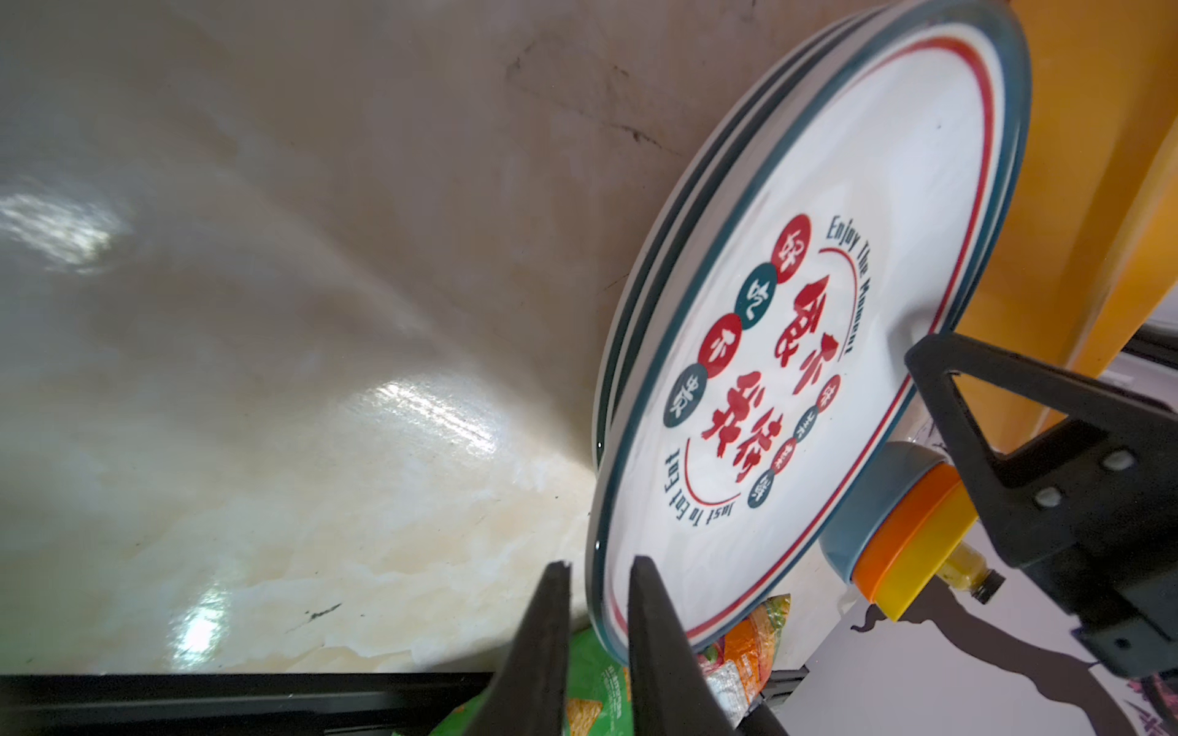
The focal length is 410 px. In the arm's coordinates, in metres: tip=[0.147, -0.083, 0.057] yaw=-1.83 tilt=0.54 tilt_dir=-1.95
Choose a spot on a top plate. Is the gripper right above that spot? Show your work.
Top plate: pixel (828, 262)
Spot straight below the gripper: (577, 567)
Offset right in the picture ≈ 0.103 m
Offset up in the picture ≈ 0.048 m
Picture right, in the arm's axes = (cos(yaw), sin(yaw)) = (cos(-1.83), sin(-1.83)) = (-0.256, -0.967)
Picture up, in the arm's axes = (-sin(yaw), cos(yaw)) = (0.967, -0.256)
Move = offset right · picture right + offset up · picture up = 0.103 · (-0.256, -0.967) + 0.048 · (0.967, -0.256) = (0.020, -0.112) m
Target = tip + move = (0.147, -0.083) + (0.020, -0.112) = (0.167, -0.195) m
Distance to move = √(0.020² + (-0.112)²) = 0.114 m
Lined up (within 0.02 m)? 0.114 ≥ 0.02, so no
